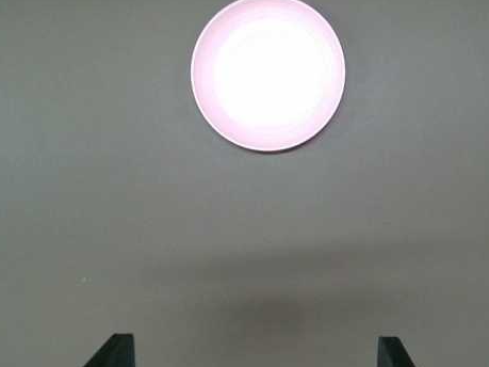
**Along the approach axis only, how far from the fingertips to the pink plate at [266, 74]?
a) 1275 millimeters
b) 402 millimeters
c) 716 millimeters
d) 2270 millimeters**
b)

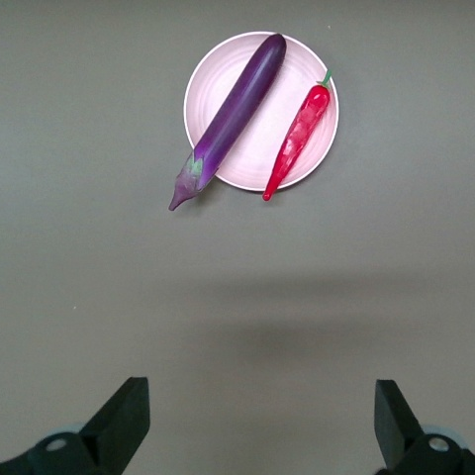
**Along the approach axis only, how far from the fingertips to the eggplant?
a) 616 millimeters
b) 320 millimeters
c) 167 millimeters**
b)

